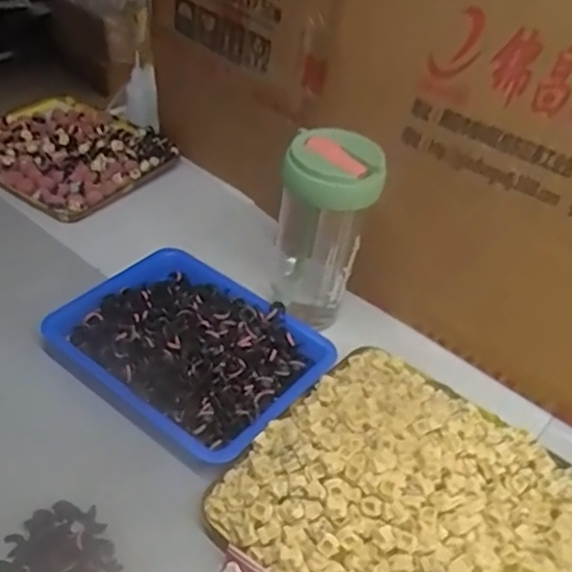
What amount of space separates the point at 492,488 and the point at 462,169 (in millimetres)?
264

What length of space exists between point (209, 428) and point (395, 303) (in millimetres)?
255

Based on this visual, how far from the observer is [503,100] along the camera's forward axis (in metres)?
0.513

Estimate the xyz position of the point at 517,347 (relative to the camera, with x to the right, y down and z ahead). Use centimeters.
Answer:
(20.6, 5.8, 56.6)

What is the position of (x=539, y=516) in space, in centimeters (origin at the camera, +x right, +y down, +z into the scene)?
(18.5, 17.0, 44.6)

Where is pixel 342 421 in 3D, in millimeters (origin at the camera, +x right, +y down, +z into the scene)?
(45, 109, 479)

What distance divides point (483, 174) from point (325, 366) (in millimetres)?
206

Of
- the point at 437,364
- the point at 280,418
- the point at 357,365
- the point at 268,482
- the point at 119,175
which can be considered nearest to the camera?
the point at 268,482

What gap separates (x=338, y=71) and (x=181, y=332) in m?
0.275

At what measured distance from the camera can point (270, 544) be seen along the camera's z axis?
39.4 cm

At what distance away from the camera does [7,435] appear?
47.4 centimetres

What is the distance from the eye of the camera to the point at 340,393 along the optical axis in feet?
1.643

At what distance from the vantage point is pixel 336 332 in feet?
2.120

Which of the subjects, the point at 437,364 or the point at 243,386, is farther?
the point at 437,364

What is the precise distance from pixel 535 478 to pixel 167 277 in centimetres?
36.8

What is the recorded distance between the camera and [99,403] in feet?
1.643

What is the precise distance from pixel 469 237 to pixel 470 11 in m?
0.176

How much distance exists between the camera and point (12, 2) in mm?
2318

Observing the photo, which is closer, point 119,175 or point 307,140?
point 307,140

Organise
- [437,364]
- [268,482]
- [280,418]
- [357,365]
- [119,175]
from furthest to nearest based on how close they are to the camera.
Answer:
[119,175] → [437,364] → [357,365] → [280,418] → [268,482]

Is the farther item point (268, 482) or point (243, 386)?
point (243, 386)

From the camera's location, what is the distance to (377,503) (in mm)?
412

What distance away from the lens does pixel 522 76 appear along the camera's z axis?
0.502 metres
